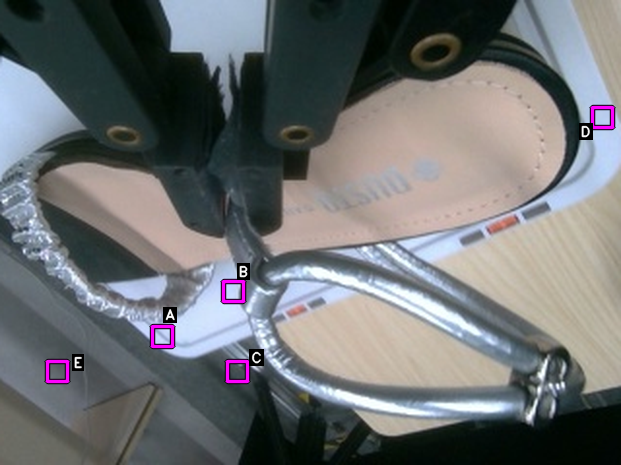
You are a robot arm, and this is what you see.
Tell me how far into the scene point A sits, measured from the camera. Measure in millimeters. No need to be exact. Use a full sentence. Looking through the camera, point A is about 251 millimetres away.
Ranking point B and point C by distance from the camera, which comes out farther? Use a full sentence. Ranking point B and point C by depth, the farther comes out as point C.
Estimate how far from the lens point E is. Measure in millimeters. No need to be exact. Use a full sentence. The z-distance from the camera to point E is 1509 millimetres.
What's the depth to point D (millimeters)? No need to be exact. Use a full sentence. From the viewpoint of this photo, point D is 155 millimetres away.
